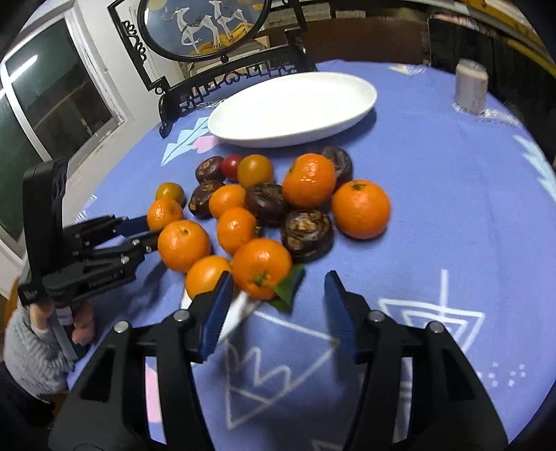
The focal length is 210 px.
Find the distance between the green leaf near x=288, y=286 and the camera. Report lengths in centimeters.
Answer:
12.6 cm
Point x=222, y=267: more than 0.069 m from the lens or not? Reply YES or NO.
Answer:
YES
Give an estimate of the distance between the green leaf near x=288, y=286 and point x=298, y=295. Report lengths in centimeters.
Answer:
2.2 cm
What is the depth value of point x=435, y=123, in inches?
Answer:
8.6 in
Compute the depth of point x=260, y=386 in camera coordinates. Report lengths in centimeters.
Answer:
10.7 cm
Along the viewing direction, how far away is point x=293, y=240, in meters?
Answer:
0.149 m
